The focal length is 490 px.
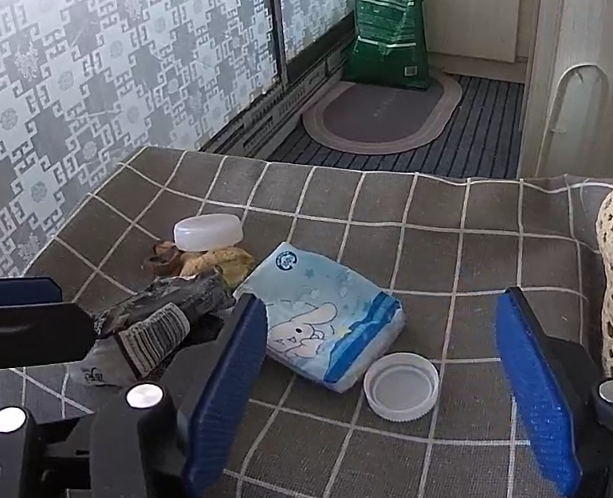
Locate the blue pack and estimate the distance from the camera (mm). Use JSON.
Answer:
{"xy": [329, 323], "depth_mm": 224}

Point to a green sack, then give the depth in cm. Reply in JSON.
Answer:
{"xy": [394, 16], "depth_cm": 127.7}

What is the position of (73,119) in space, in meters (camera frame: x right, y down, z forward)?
(-0.350, -0.176, 0.648)

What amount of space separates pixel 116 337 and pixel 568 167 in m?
0.58

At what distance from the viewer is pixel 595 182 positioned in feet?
0.69

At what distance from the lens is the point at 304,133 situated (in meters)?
1.24

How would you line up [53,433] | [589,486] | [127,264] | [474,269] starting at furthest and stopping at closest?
[127,264] → [474,269] → [53,433] → [589,486]

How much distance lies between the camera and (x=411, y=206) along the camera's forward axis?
270 mm

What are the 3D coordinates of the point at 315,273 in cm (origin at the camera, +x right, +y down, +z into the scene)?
(0.4, 1.2, 24.1)

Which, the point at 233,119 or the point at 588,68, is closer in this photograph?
the point at 588,68

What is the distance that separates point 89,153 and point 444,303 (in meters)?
0.64

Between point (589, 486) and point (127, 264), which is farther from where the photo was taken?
point (127, 264)

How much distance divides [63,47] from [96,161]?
0.19 m

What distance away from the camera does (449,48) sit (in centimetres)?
138.0

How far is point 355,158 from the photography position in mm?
1133

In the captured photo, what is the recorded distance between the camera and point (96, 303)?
0.830ft

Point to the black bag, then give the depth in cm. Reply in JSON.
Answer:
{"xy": [163, 323], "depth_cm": 18.2}

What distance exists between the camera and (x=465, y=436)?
0.581 feet

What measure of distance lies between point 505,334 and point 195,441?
0.07 metres

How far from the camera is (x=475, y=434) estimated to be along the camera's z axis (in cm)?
17.6

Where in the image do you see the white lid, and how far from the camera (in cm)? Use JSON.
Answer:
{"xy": [400, 385], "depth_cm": 20.3}
